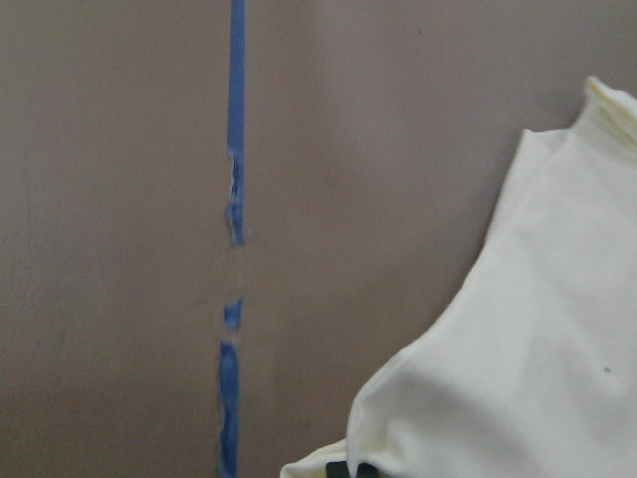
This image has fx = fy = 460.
Input: Depth to point 514,211, please.
Output: approx. 23 centimetres
Input: What's the camera depth reading for point 401,155?
Output: approx. 26 centimetres
Input: Compare the depth of point 129,227 and point 617,431; which is closer to the camera?
Output: point 617,431
Input: What is the distance between the camera and point 374,200?
Output: approx. 25 centimetres
Input: Point 398,69 or point 513,305, farther from camera?
Output: point 398,69
